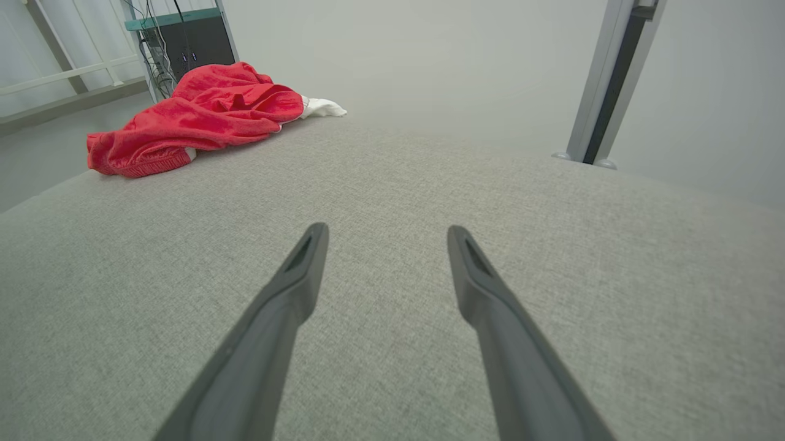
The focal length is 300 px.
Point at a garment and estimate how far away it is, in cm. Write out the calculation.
Position in the image: (196, 119)
Opposite edges: (87, 149), (287, 86)
Size in the image = √((287 - 87)² + (149 - 86)²) = 210 px
Physical size ≈ 25.1 cm
Depth = focal length · physical size / size in the image = 300 · 25.1 / 210 = 35.9 cm
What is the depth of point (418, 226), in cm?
22.3
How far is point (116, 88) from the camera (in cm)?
218.4
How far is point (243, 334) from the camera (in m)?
0.065
